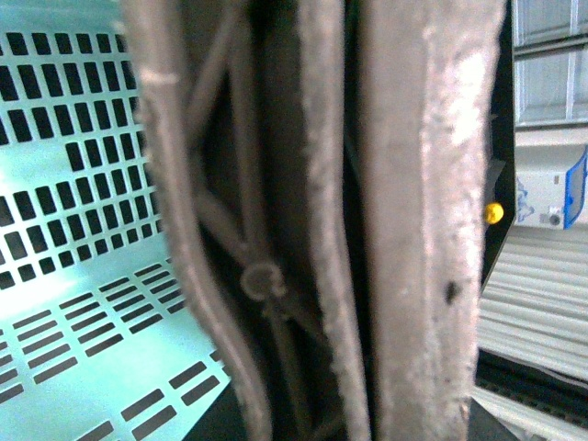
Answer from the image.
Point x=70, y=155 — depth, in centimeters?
15.3 cm
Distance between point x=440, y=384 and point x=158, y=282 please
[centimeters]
14.4 cm
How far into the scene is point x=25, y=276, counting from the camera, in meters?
0.153 m
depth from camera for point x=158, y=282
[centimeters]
17.4 cm
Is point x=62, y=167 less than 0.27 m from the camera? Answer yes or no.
yes
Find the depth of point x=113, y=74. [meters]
0.155 m
